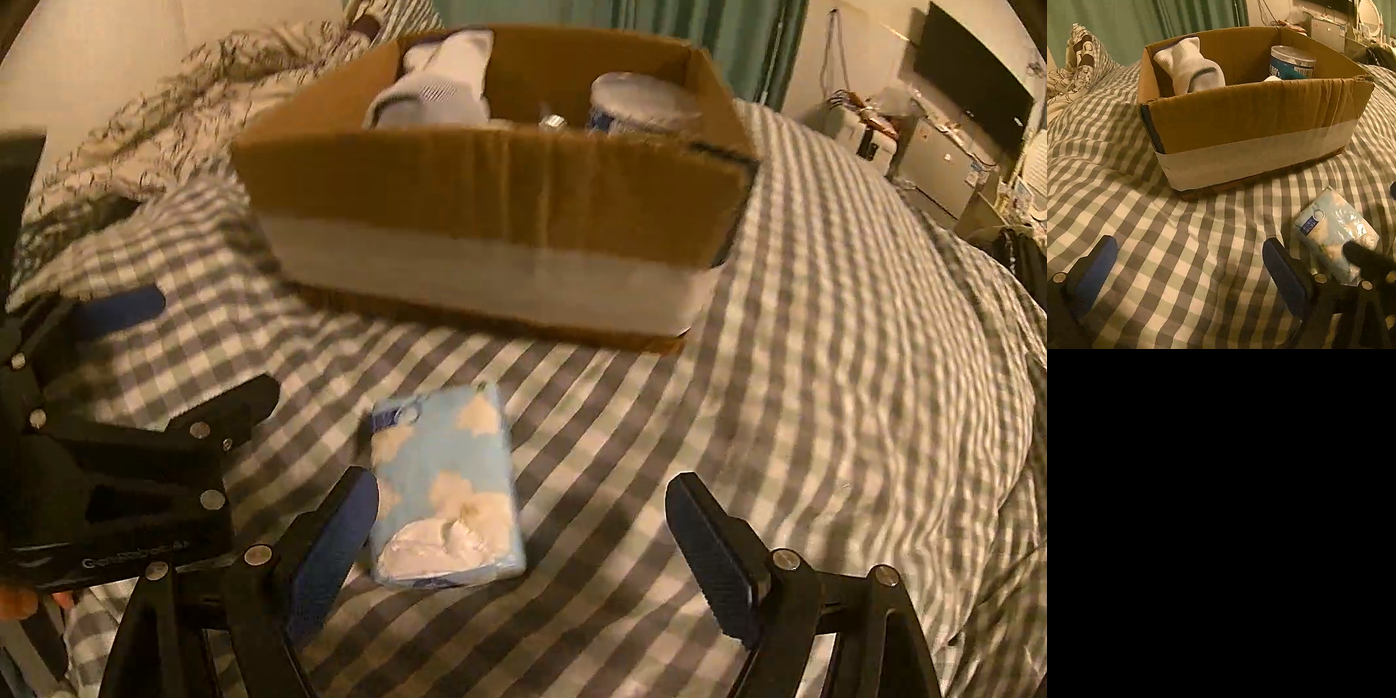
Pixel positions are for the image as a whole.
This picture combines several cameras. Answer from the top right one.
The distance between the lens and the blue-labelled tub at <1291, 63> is 18.9 centimetres.
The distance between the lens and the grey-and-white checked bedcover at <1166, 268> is 10.3 centimetres.
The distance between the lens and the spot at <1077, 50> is 30.5 centimetres.
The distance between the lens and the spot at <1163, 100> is 9.6 centimetres.
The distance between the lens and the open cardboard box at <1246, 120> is 12.1 centimetres.
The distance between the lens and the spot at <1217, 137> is 12.7 centimetres.
